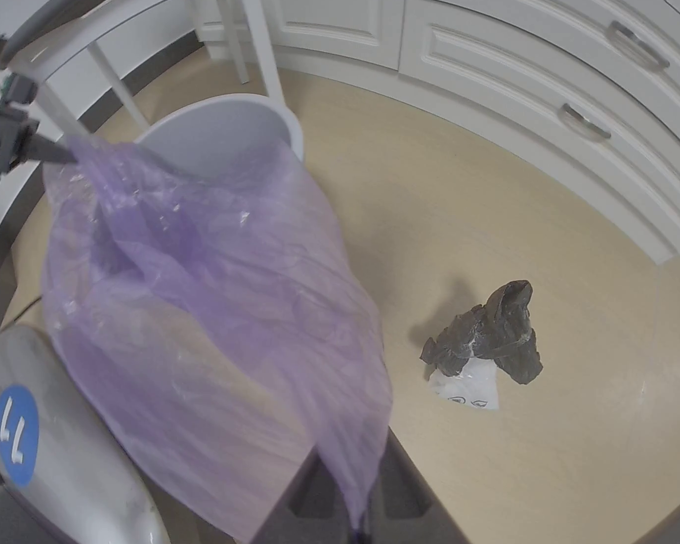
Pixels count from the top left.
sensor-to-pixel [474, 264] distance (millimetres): 400
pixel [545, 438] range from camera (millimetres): 283
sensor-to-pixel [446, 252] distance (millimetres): 411
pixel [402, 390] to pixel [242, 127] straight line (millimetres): 393
